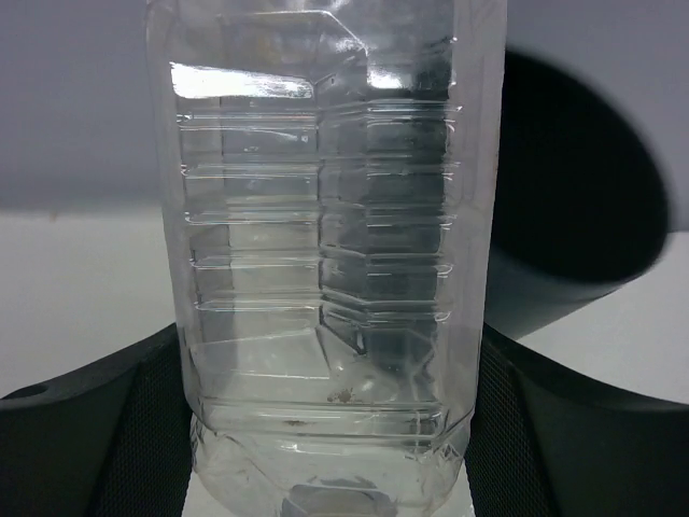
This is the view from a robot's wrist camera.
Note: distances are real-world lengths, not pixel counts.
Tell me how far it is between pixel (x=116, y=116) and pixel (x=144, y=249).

The distance is about 16.0 cm.

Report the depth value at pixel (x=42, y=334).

Roughly 41.8 cm from the viewpoint.

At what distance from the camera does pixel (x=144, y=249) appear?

Maybe 48.2 cm.

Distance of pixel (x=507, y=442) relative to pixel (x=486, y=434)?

Just about 1.5 cm.

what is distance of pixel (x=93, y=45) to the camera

Close to 31.7 cm.

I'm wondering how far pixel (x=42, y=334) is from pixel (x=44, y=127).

Roughly 20.2 cm in a straight line.

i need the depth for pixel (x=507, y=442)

About 8.4 cm.

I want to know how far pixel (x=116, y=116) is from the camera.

It's about 37.6 cm away.

